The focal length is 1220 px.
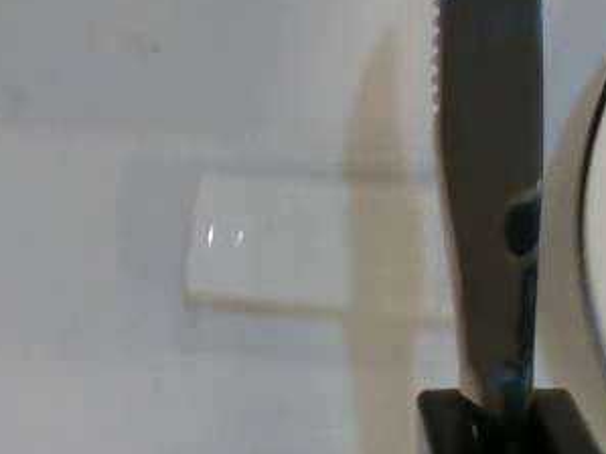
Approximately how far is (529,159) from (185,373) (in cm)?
18.3

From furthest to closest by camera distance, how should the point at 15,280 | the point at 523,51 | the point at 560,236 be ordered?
the point at 15,280 > the point at 560,236 > the point at 523,51

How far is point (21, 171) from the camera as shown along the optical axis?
0.341 m

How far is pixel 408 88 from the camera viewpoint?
32.3 centimetres

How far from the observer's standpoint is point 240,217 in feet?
1.018

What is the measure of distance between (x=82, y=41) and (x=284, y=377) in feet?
0.364

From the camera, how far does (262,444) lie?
315 mm

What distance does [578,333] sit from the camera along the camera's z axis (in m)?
0.303

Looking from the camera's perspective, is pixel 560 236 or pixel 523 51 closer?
pixel 523 51

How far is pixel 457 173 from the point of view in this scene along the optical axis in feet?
0.521

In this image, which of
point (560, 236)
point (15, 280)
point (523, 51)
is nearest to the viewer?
point (523, 51)

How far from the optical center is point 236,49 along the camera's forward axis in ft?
1.096

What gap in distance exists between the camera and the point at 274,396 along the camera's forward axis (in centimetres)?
31.7

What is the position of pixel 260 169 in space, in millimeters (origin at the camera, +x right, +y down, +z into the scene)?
(-11, -16, 328)

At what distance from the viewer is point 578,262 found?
30.6 centimetres

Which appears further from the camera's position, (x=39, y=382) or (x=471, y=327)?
(x=39, y=382)

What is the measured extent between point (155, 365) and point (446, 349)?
0.077 meters

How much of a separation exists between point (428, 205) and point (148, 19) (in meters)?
0.096

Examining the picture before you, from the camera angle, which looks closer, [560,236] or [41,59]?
[560,236]

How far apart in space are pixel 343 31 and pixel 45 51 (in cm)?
8.5

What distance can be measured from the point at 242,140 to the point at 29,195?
6.2cm

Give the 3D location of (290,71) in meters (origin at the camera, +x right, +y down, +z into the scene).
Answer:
(-0.003, -0.042, 0.330)

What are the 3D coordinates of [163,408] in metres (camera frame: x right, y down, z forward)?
(-0.037, 0.048, 0.322)
